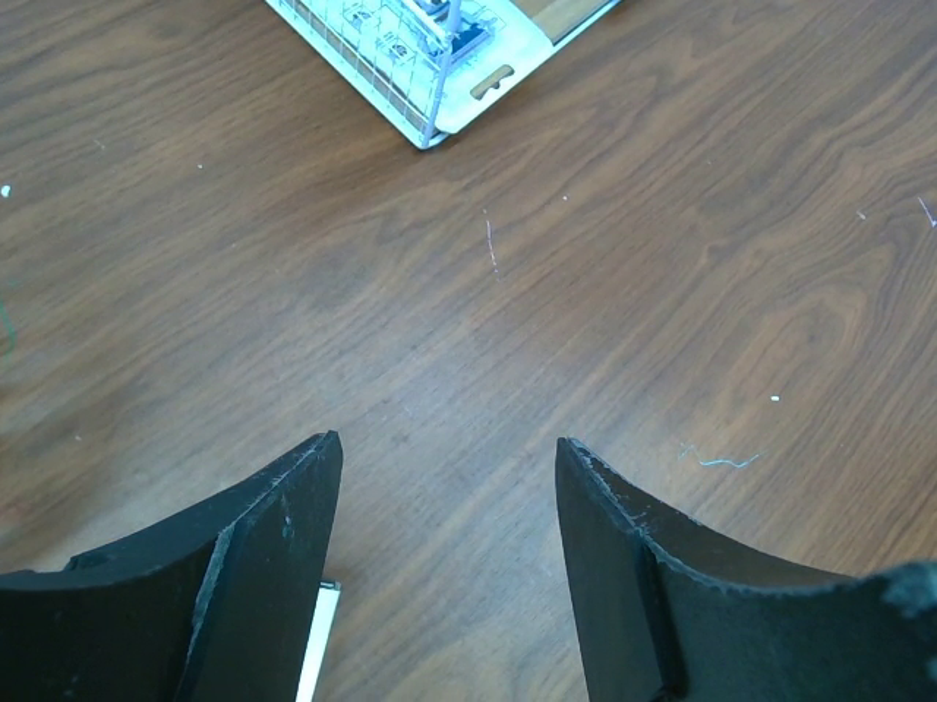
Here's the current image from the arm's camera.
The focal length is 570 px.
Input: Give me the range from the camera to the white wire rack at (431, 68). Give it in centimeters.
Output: approx. 32.7 cm
